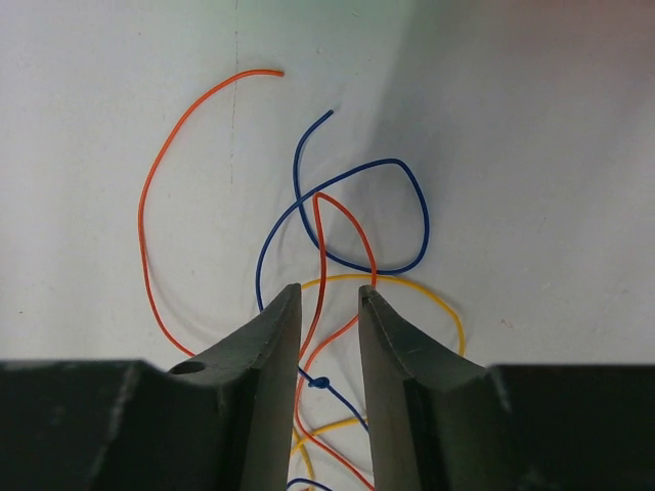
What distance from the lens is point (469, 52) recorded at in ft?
0.46

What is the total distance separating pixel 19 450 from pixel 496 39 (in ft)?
0.53

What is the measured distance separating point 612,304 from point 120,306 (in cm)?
23.8

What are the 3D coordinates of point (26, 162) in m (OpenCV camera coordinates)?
(-0.170, -0.048, 0.219)

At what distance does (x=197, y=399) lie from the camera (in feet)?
0.14

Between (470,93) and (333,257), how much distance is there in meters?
0.08

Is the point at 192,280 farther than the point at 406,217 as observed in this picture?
Yes

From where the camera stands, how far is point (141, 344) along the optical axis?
0.23 meters

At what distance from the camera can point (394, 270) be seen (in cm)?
17.0

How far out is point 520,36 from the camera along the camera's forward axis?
0.14 m

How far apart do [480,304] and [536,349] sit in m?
0.03

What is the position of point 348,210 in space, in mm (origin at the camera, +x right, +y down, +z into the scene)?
(7, -16, 170)

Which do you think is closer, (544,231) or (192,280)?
(544,231)

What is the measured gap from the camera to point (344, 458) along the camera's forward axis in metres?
0.20

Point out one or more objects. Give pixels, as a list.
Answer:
- yellow cable (440, 302)
- blue cable (424, 204)
- red-orange cable (321, 240)
- orange cable (141, 215)

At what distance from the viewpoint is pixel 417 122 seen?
152 mm

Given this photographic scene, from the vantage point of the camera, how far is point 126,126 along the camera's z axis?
19.3 cm

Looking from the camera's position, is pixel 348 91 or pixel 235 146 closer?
pixel 348 91
